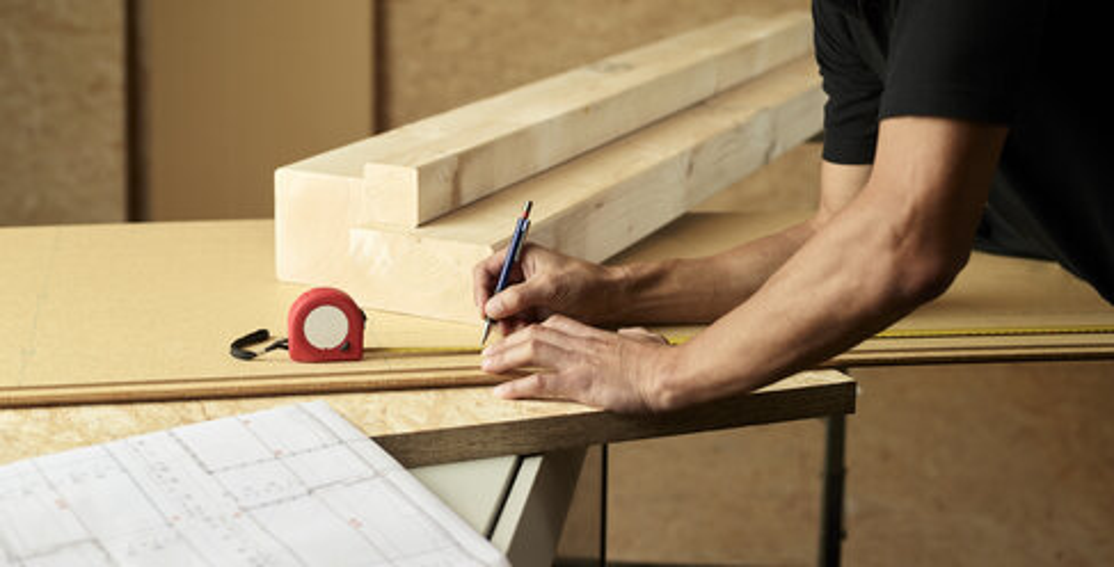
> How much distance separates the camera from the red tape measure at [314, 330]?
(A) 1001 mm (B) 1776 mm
B
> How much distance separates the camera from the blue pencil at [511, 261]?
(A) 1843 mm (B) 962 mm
A
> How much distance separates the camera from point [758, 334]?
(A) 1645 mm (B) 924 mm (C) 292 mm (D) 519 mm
A
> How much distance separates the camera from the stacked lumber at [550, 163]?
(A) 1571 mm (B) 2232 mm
B
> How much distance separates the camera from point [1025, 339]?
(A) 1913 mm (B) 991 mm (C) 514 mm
A
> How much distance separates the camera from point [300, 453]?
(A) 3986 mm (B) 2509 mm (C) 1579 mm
C
